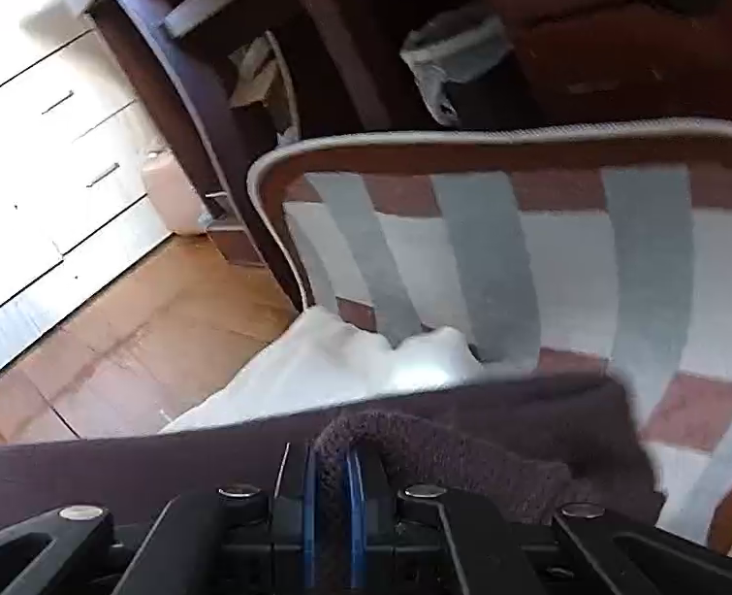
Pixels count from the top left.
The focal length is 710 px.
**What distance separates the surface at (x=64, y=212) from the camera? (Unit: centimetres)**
approximately 164.6 cm

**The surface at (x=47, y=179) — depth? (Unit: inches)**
approximately 63.6 in

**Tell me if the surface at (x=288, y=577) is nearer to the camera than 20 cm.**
yes

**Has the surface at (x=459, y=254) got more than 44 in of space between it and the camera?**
no

